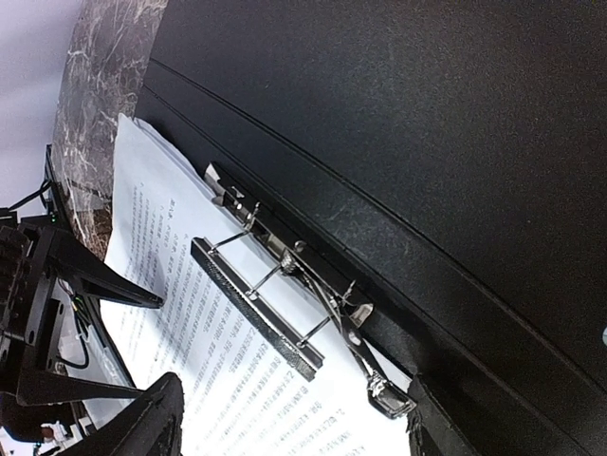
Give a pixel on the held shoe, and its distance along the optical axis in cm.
can't see any held shoe
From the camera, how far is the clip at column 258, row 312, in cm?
10.5 centimetres
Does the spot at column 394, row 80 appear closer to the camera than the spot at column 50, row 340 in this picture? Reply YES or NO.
YES
